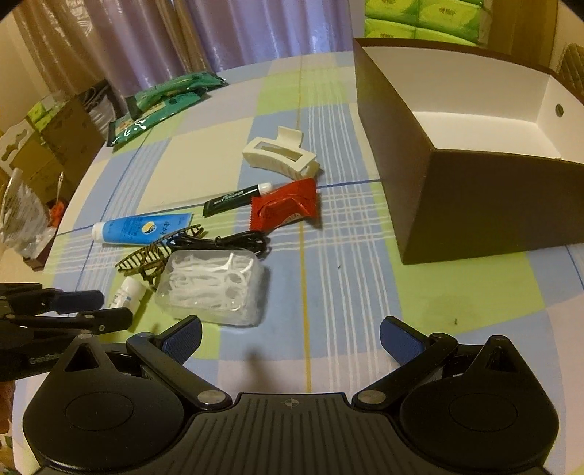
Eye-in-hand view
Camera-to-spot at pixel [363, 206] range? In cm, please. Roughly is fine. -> 26 cm
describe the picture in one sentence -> A black two-jaw gripper hovers over a striped surface with a clear plastic container, a claw hair clip, a blue packet, a red piece and other small items, next to a large open bin with a white interior.
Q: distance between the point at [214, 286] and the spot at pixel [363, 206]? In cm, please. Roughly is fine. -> 16 cm
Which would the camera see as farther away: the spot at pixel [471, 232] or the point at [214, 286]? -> the point at [214, 286]
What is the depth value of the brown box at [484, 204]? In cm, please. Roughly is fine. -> 15 cm
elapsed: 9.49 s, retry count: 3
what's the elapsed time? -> 9.49 s
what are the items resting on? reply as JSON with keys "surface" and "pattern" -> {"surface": "tablecloth-like covering", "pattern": "blue, green and cream stripes"}
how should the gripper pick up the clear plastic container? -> Grip it gently by opposite sides so the thin plastic doesn't crush.
